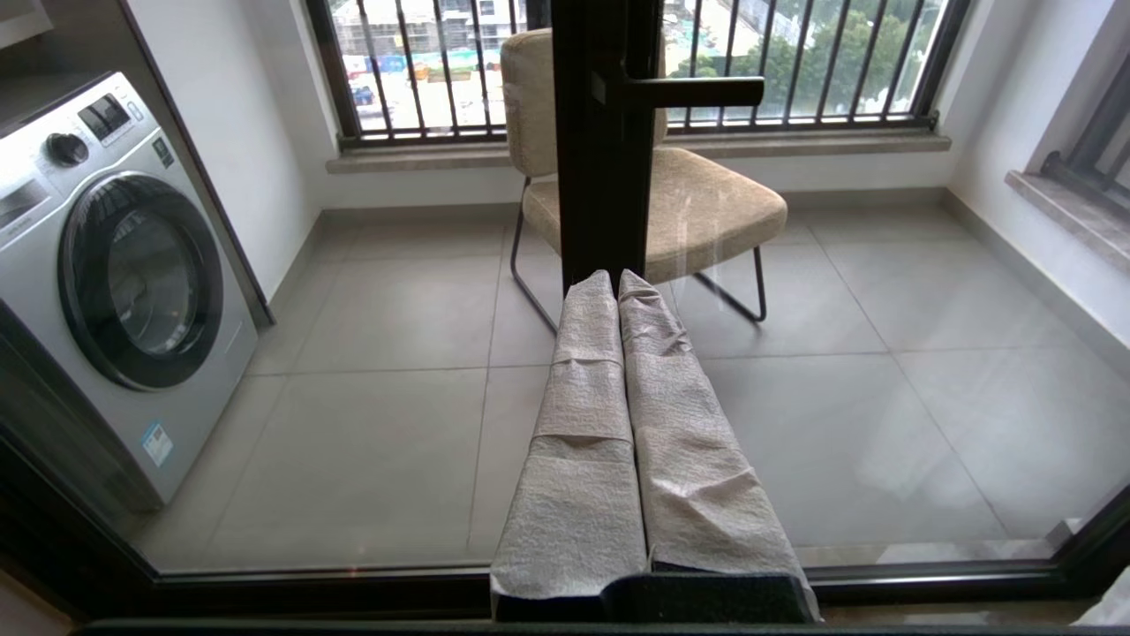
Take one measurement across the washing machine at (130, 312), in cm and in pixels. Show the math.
Physical span ≈ 88.3 cm
Edges: (18, 80), (199, 452)
Span in the image = sqrt((199 - 18)^2 + (452 - 80)^2) = 414 px
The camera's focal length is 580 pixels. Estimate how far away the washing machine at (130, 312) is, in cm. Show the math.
Distance from the camera = focal length * physical span / span in the image = 580 * 88.3 / 414 = 123.7 cm
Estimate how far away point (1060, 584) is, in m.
1.094
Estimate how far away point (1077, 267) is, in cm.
170.9
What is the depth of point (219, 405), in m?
1.534
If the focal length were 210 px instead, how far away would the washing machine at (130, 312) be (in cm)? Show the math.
Distance from the camera = focal length * physical span / span in the image = 210 * 88.3 / 414 = 44.8 cm
